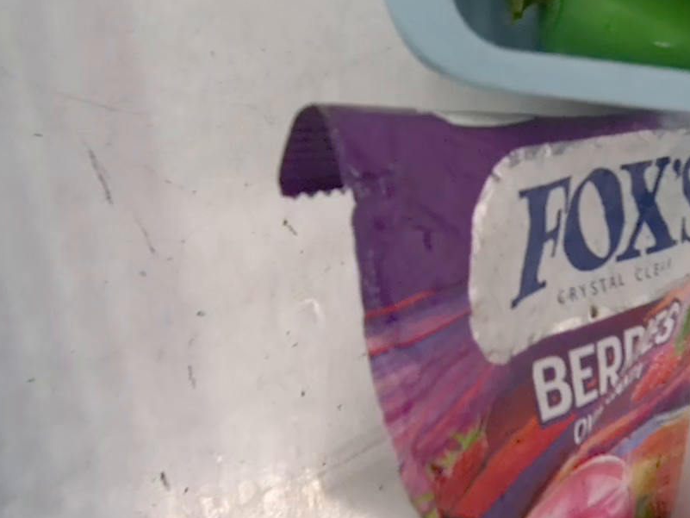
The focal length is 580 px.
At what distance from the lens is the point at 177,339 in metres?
0.178

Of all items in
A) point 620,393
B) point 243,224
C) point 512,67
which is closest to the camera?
point 512,67

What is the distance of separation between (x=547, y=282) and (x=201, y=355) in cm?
11.4

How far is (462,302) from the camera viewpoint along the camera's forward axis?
0.091 m

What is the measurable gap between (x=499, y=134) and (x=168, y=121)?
0.347ft

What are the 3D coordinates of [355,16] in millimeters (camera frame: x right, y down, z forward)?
(4, -63, 158)

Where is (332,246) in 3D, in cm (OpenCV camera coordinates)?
(-0.2, -0.4, 17.1)

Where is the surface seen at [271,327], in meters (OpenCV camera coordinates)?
(-0.020, 0.018, 0.177)

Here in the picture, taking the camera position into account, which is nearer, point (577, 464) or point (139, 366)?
point (577, 464)

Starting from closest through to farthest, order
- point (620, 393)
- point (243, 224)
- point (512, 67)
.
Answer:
point (512, 67), point (620, 393), point (243, 224)

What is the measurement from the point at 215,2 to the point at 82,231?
0.069m

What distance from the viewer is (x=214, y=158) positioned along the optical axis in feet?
0.549

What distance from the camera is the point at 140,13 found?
0.160 meters

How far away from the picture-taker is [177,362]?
0.180 m

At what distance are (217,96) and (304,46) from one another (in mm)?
27

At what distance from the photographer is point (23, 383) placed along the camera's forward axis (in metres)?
0.182

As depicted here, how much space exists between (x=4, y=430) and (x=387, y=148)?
155 millimetres

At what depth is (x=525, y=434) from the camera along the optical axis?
0.103 meters

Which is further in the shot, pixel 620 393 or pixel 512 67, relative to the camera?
pixel 620 393

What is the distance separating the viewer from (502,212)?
9.0cm

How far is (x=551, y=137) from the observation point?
0.092 meters

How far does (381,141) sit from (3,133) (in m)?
0.127

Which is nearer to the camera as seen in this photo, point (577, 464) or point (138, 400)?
point (577, 464)
